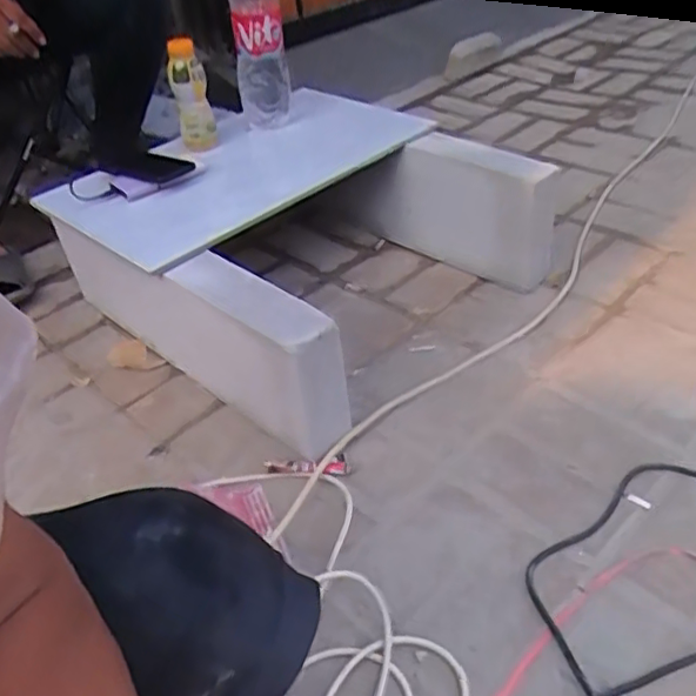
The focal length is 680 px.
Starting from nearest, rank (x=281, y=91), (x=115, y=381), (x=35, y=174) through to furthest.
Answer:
(x=115, y=381) < (x=281, y=91) < (x=35, y=174)

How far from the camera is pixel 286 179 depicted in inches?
48.84

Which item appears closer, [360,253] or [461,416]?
[461,416]

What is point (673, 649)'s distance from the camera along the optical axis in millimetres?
647

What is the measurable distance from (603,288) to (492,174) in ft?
0.923

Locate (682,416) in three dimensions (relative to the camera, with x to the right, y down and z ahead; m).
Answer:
(0.447, 0.092, 0.911)

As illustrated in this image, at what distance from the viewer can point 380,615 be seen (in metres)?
0.694

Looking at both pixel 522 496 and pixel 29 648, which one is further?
pixel 522 496

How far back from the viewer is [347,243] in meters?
1.284

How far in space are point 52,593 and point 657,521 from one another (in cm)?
69.9

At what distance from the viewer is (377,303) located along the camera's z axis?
113.5cm

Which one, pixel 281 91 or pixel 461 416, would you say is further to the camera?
pixel 281 91

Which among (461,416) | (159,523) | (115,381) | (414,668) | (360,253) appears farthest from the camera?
(360,253)

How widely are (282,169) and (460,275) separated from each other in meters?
0.389

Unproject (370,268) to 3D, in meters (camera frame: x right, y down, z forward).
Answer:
(0.040, -0.139, 1.192)

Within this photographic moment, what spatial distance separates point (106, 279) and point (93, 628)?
825mm

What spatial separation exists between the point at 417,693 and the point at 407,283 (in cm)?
65.7

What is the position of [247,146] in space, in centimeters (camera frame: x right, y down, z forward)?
(-18.8, -37.6, 127.1)

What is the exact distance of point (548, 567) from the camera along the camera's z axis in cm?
73.5

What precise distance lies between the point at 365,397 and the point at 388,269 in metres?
0.289

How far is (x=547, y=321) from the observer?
41.18 inches

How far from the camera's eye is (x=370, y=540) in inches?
30.17

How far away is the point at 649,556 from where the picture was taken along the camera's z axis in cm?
73.4
